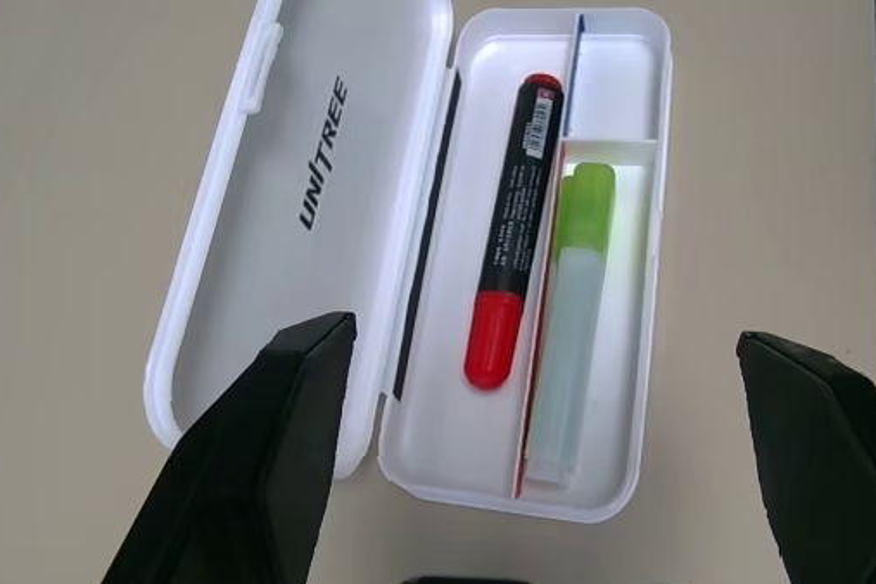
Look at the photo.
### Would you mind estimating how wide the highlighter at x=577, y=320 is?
It's about 1.8 cm across.

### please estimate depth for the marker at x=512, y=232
Depth: 24.6 cm.

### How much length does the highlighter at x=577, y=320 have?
Maybe 11.2 cm.

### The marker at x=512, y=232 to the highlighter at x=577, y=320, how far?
I'd say 4.2 cm.

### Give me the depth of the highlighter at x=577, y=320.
23.0 cm.

